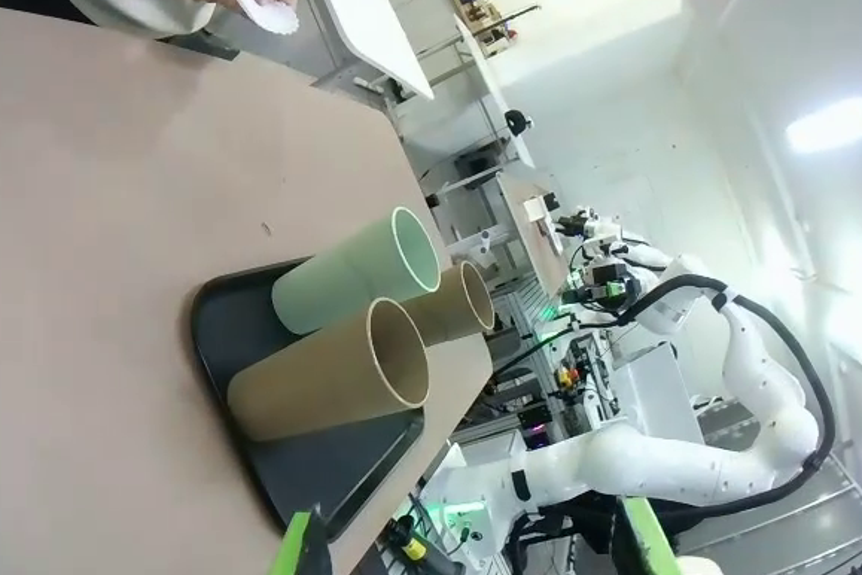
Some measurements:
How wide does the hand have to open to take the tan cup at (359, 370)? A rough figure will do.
About 71 mm
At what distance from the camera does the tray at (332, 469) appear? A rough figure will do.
About 524 mm
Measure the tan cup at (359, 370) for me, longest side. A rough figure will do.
About 166 mm
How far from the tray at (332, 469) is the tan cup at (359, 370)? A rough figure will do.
About 205 mm
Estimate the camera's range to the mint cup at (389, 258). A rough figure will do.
About 465 mm
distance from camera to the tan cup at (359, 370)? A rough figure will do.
About 365 mm
